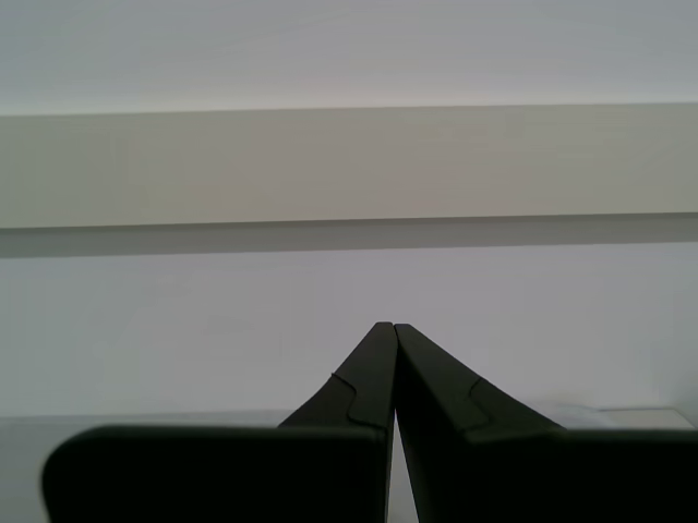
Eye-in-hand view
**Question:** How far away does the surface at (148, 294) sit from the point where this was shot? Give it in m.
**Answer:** The image puts the surface at (148, 294) at a depth of 0.546 metres.

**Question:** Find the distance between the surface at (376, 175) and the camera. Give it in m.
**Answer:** The range from the camera to the surface at (376, 175) is 0.456 metres.

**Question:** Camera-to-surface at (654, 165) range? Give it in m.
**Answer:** The surface at (654, 165) lies at roughly 0.455 metres from the camera.

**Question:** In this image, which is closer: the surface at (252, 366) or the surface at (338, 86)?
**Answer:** Between the surface at (252, 366) and the surface at (338, 86), the one more in the foreground is the surface at (338, 86).

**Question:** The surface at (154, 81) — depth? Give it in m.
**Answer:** The surface at (154, 81) appears at a camera distance of 0.445 metres.

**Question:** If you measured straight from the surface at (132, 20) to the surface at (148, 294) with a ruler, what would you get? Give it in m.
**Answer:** The segment joining the surface at (132, 20) and the surface at (148, 294) has a length of 0.316 metres.

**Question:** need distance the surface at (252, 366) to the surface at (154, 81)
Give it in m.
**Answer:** The estimated distance from the surface at (154, 81) to the surface at (252, 366) is 0.371 metres.

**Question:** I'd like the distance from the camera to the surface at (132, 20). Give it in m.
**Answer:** In camera coordinates, the surface at (132, 20) has a depth of 0.427 metres.

